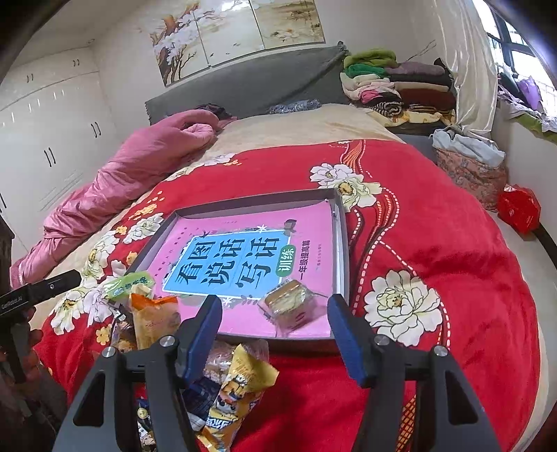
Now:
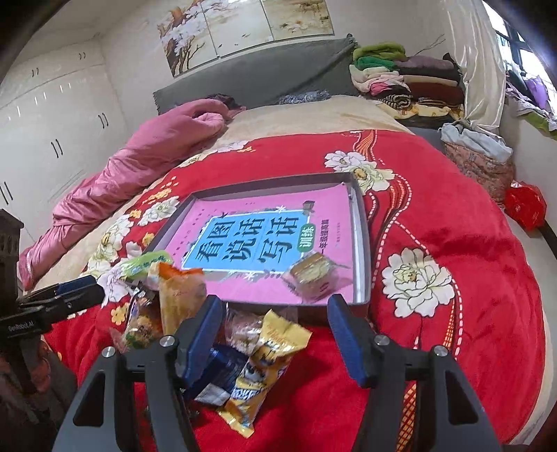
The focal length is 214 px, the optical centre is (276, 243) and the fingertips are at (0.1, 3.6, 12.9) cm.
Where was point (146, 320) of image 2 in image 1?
[126, 344]
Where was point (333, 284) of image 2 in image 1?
[310, 314]
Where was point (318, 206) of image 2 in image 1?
[299, 226]
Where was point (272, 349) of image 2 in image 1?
[241, 385]
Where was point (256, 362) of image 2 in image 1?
[225, 395]
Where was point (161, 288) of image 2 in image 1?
[135, 317]
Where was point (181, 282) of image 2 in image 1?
[154, 312]
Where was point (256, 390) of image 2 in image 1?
[229, 420]
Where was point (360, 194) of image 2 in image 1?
[343, 212]
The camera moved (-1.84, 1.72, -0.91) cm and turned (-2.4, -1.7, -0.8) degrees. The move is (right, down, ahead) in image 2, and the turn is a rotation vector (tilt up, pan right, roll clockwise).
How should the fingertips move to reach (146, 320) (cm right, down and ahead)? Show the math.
Same point in image 1: (126, 344)
Lens distortion: too large to triangulate
Depth: about 19.0 cm
Right of the camera: about -14.1 cm
Down from the camera: about 8.4 cm
Offset = (right, down, depth) - fingertips = (-14.1, 8.4, 19.0) - (0.1, 3.6, 12.9) = (-14.2, 4.8, 6.1) cm
Is that point where the fingertips would close? no
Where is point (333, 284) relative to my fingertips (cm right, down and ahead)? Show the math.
Same point in image 1: (310, 314)
Lens distortion: too large to triangulate
Depth: about 19.5 cm
Right of the camera: about 5.4 cm
Down from the camera: about 3.9 cm
Offset = (right, down, depth) - fingertips = (5.4, 3.9, 19.5) - (0.1, 3.6, 12.9) = (5.3, 0.3, 6.6) cm
Is that point where the fingertips would close? no
